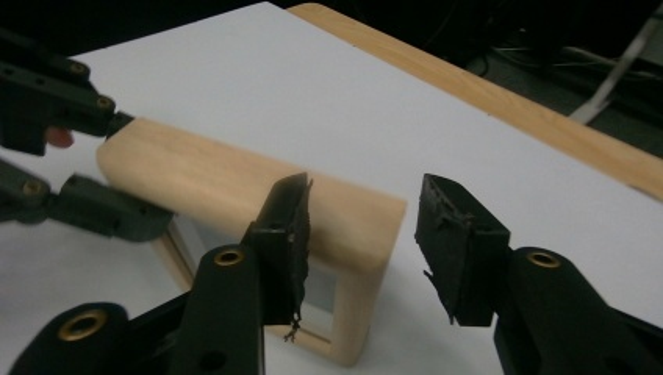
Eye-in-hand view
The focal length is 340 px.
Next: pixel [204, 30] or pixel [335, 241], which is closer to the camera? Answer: pixel [335, 241]
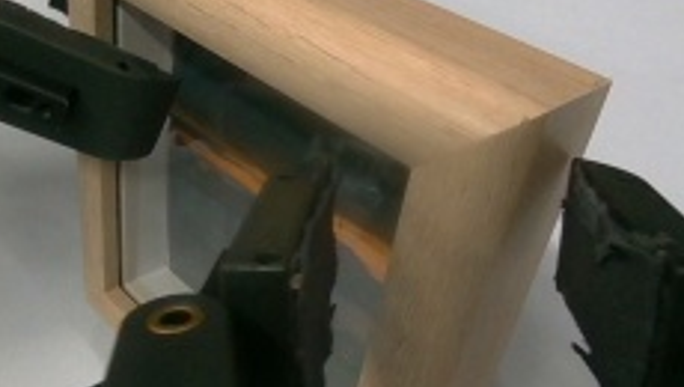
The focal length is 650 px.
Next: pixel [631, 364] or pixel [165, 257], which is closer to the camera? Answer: pixel [631, 364]
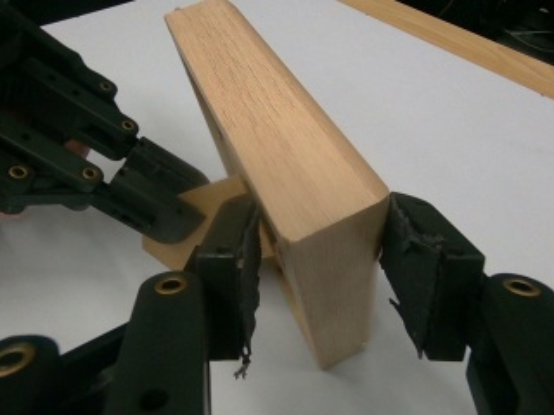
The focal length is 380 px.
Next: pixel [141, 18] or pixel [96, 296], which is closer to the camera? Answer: pixel [96, 296]
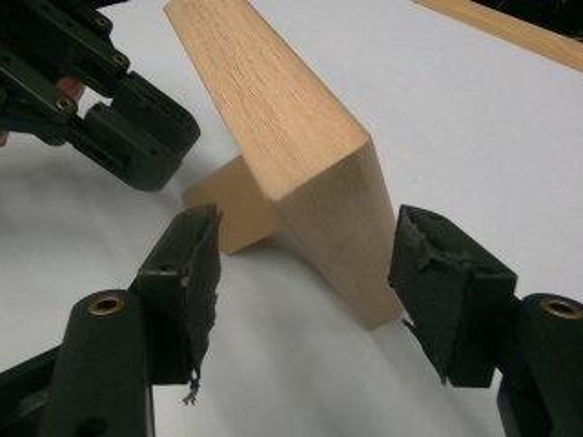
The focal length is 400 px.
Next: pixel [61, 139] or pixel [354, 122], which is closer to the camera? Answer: pixel [354, 122]
